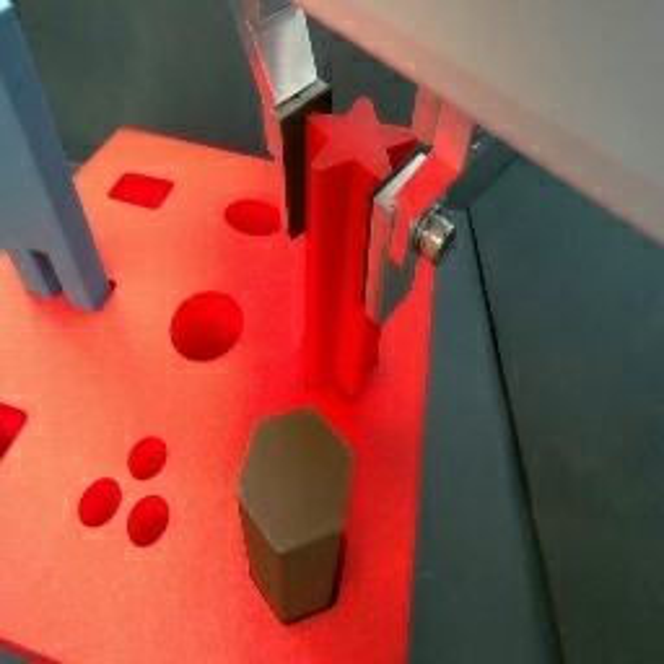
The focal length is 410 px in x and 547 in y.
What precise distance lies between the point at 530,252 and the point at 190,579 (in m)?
0.255

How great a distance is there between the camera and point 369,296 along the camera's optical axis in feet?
0.436

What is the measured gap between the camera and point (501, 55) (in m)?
0.064

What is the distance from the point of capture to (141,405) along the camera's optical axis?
17.6cm

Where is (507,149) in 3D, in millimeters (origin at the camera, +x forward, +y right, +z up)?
(323, 147, 110)

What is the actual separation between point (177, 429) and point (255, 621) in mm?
67

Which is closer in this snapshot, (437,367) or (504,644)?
(504,644)

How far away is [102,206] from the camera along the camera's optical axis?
244 mm

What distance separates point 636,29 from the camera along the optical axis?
0.174 feet

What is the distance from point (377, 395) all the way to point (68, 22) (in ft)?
1.030

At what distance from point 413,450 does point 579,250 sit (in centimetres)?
15.8

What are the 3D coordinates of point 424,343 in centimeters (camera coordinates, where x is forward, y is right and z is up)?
(20.6, 5.1, -0.4)

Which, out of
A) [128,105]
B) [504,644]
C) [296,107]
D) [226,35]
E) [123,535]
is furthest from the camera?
[128,105]

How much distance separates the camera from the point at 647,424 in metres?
0.187

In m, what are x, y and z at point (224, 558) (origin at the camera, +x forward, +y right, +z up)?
(0.146, -0.036, -0.062)

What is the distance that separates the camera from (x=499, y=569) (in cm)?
19.9

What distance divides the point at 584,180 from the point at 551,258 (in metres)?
0.224

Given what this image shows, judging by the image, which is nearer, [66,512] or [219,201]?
[66,512]

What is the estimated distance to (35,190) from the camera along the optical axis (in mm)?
162

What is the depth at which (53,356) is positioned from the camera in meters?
0.186

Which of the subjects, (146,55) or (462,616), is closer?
(462,616)

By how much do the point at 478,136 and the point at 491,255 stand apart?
229mm

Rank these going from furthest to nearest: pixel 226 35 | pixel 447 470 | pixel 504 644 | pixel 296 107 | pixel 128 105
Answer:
1. pixel 128 105
2. pixel 226 35
3. pixel 447 470
4. pixel 504 644
5. pixel 296 107
